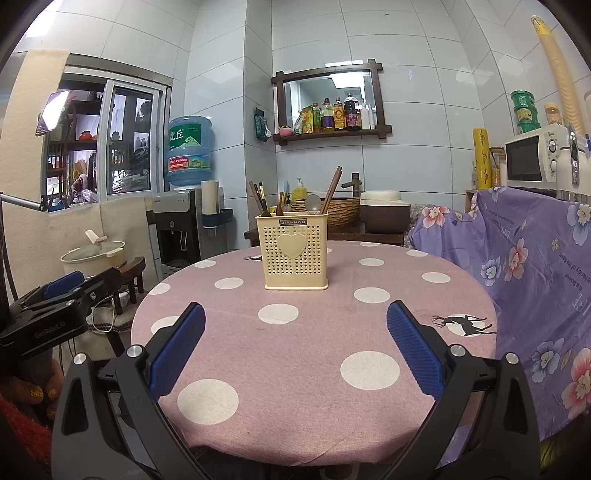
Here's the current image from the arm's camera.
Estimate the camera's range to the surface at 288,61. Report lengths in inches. Approximately 51.6 in.
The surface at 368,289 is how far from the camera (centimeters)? Approximately 43.7 cm.
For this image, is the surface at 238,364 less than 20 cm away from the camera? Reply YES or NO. NO.
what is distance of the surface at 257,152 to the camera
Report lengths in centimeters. Approximately 127.8 cm.
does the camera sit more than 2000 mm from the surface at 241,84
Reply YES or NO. NO.
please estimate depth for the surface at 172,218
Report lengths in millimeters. Approximately 1054 mm.
